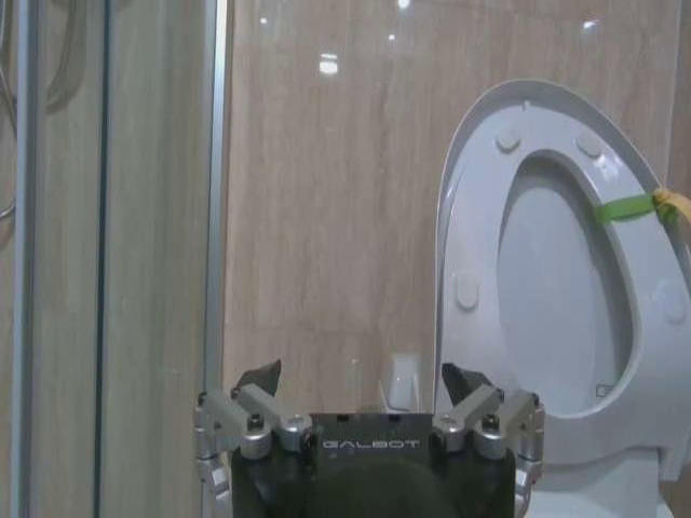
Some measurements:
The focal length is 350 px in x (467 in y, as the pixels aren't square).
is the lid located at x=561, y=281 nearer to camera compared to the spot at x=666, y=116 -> yes
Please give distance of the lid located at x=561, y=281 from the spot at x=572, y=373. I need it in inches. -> 4.3 in
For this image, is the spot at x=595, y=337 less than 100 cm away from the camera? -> yes
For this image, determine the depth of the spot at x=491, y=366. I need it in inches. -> 18.3 in
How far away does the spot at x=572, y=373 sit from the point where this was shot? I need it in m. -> 0.547 m
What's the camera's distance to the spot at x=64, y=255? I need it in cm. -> 73.5 cm
